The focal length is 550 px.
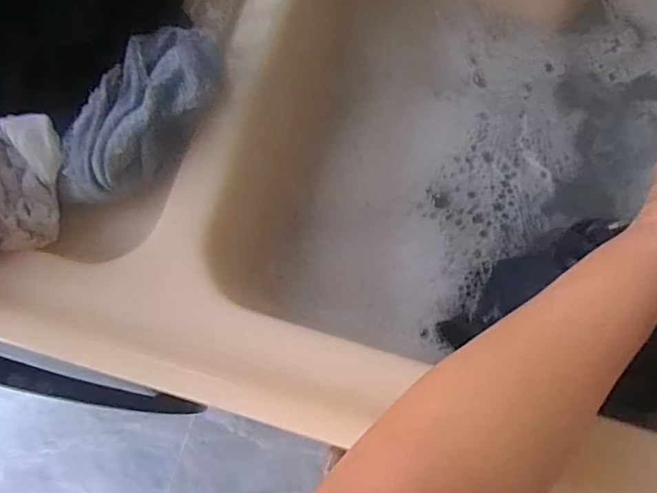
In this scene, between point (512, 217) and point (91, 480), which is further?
point (91, 480)

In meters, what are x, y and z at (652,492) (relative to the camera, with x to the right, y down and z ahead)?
(0.178, 0.135, 0.295)

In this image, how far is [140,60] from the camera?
32.3 cm

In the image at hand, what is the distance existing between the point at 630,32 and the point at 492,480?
437mm

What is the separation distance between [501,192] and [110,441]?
1028 mm

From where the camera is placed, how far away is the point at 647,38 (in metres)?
0.48

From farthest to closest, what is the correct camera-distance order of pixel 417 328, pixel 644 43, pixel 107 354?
pixel 644 43, pixel 417 328, pixel 107 354

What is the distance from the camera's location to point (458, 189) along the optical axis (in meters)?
0.45

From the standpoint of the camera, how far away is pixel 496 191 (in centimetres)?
44.3

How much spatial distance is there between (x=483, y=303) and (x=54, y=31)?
1.164 ft

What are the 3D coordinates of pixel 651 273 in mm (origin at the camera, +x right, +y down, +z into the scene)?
(155, 13, 257)

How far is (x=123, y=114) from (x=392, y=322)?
23.9 cm

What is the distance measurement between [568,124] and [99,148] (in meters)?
0.37

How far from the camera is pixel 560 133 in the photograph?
0.46 metres

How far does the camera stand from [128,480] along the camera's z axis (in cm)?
114.2

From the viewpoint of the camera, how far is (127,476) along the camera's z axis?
1145 mm

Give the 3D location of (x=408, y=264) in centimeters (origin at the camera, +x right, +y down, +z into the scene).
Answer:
(6.5, 1.5, 43.7)

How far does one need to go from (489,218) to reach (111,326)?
291 millimetres

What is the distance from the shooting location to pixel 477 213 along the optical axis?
0.44m

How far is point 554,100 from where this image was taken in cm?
46.7

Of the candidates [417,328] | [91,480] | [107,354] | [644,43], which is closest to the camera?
[107,354]

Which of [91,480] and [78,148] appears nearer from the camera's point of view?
[78,148]

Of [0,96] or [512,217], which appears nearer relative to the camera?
[0,96]
